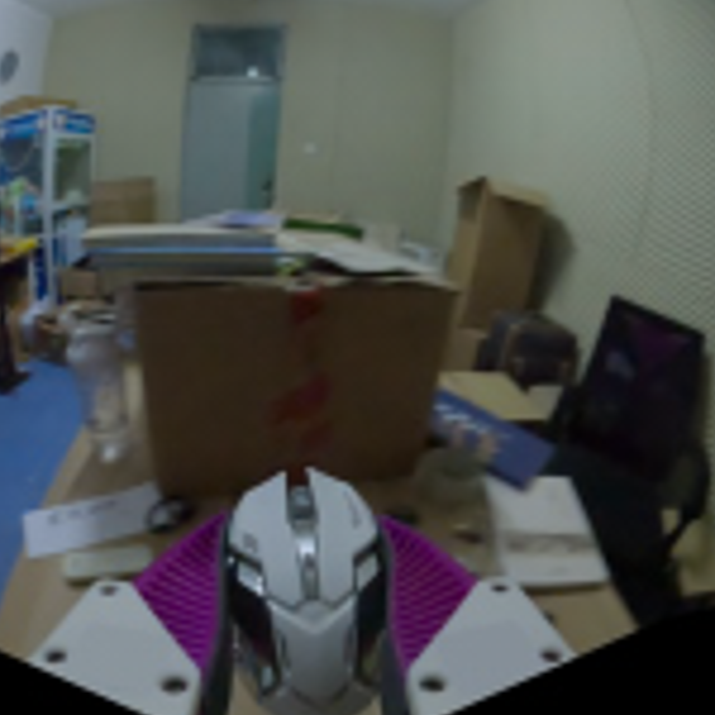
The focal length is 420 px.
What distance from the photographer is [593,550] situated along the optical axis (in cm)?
50.2

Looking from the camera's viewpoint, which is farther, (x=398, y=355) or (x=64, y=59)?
(x=64, y=59)

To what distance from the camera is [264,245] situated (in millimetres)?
511

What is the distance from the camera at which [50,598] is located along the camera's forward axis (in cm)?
32.0

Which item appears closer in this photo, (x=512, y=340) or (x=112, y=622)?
(x=112, y=622)

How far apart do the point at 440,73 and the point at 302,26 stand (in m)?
1.403

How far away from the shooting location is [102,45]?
256.1 centimetres

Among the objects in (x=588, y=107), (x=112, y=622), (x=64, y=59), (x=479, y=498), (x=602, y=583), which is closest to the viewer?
(x=112, y=622)

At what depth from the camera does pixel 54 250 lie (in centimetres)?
250.1

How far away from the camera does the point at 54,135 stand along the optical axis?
7.252ft

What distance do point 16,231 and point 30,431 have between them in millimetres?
1895

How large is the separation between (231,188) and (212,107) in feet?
2.698

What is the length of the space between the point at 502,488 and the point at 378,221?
3.510 m

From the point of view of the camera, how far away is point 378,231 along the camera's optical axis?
3.626 meters

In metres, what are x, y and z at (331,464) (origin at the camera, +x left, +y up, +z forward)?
(0.036, -0.156, 0.596)

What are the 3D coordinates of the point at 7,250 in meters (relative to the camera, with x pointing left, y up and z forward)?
(2.409, 0.781, 2.070)

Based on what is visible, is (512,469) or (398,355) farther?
(512,469)

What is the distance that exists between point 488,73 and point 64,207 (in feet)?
11.896

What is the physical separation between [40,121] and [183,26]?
1.664m

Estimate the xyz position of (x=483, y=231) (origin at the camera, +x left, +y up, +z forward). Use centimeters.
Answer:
(-67.9, 65.5, 205.6)

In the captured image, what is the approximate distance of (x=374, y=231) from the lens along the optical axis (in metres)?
3.645

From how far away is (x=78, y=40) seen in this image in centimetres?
244.9

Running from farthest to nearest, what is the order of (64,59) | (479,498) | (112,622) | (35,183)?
(64,59) > (35,183) > (479,498) > (112,622)
